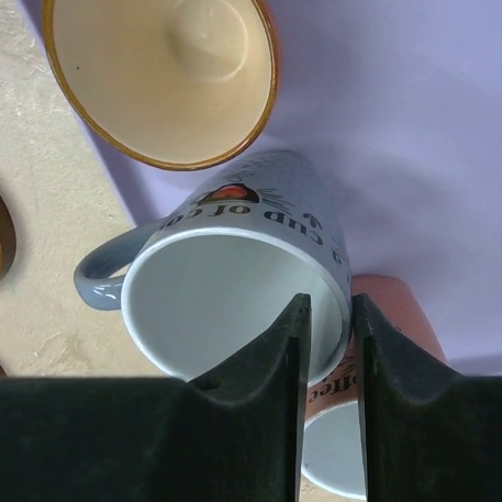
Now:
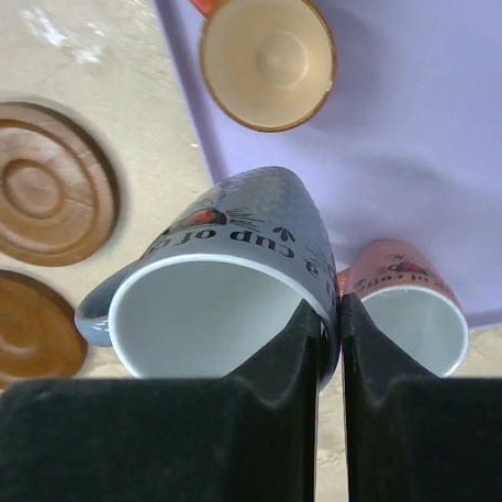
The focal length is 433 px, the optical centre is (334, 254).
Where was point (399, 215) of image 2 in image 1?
[385, 247]
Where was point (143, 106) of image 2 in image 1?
[18, 101]
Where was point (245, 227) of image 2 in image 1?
moved
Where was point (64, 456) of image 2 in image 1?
on the gripper
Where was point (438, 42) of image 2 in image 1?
[448, 9]
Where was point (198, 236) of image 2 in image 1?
moved
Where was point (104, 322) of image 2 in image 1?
moved
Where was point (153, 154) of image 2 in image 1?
[45, 167]
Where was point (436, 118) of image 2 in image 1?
[440, 121]
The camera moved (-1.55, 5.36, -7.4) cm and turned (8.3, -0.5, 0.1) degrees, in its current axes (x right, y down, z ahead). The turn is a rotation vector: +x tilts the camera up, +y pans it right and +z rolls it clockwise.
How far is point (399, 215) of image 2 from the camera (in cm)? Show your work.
In image 1: (385, 247)
Lens distortion: small
With the camera's turn undone = (385, 247) rotated by (-8.3, 0.5, -0.1) degrees = (389, 310)
Parallax in y = 310 - 215 = 95 px
Pixels from centre = 310 - 254 = 56 px
Depth = (focal length · move down - pixels from centre · move ahead) / parallax = (433 · 5.36 - 56 · (-7.4)) / 95 = (2320.88 - (-414.4)) / 95 = 2735.28 / 95 = 28.8 cm
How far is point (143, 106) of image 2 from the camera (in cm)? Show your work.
In image 1: (18, 101)
Lens distortion: too large to triangulate
Estimated depth ≈ 26.5 cm
